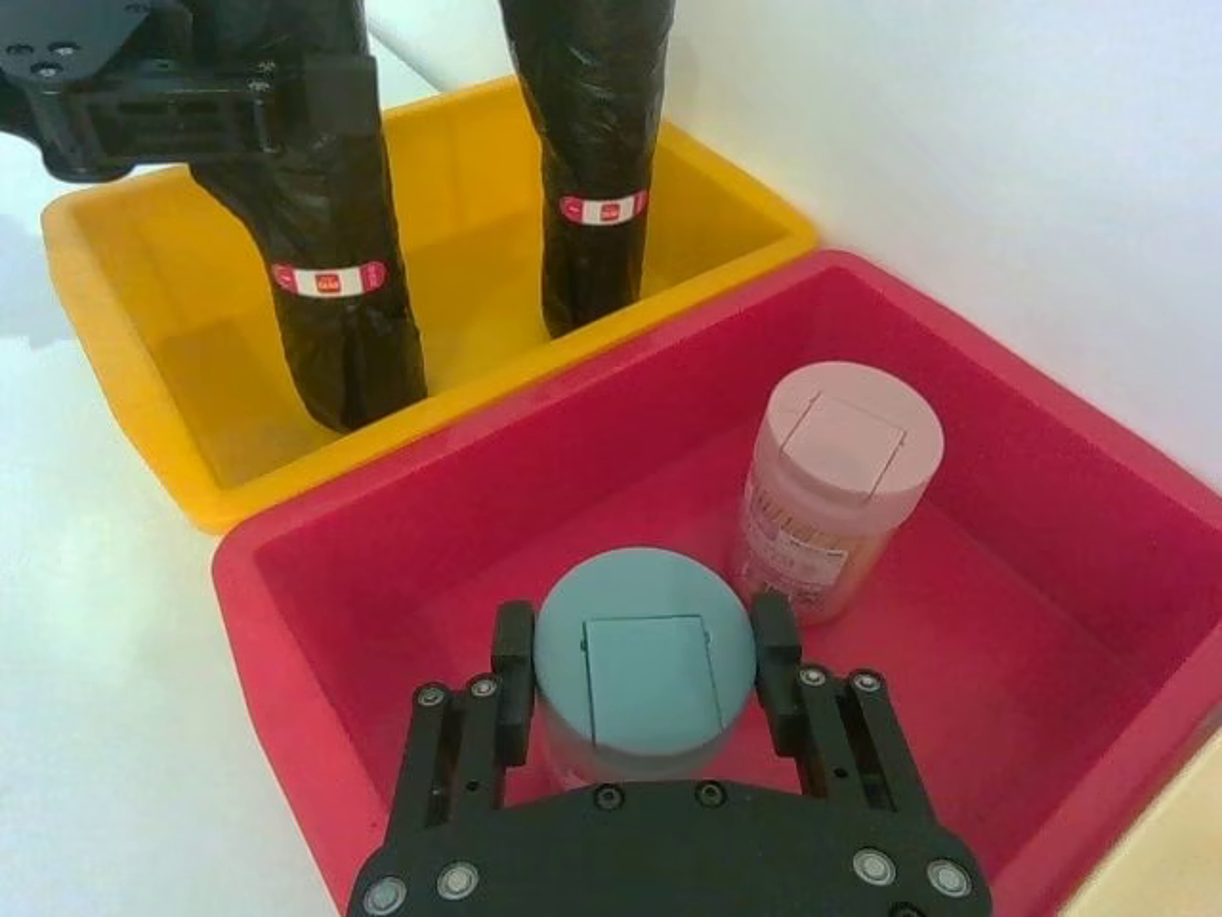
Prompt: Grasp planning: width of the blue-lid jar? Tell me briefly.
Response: My estimate is 46 mm.

